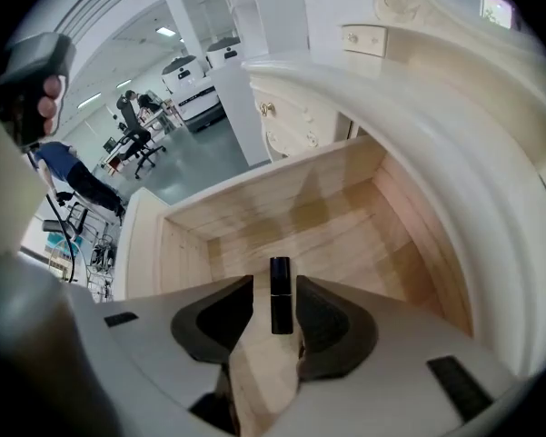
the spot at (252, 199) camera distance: 11.6 centimetres.
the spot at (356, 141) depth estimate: 9.4 centimetres.
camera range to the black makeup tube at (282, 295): 10.2 centimetres.
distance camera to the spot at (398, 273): 9.7 centimetres.
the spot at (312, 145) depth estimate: 18.7 centimetres.
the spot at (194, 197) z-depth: 10.0 centimetres.
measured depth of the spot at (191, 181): 135.4 centimetres.
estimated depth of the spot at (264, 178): 10.3 centimetres.
